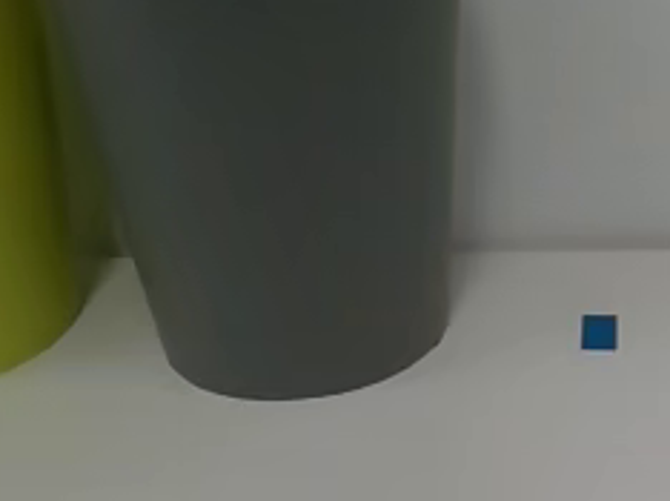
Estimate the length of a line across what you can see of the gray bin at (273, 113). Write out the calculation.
Real size ≈ 16.6 cm
Edges: (95, 131), (453, 131)
Size in pixels = 453 - 95 = 358 px
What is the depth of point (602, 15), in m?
0.629
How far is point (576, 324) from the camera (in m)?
0.610
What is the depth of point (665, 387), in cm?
55.4
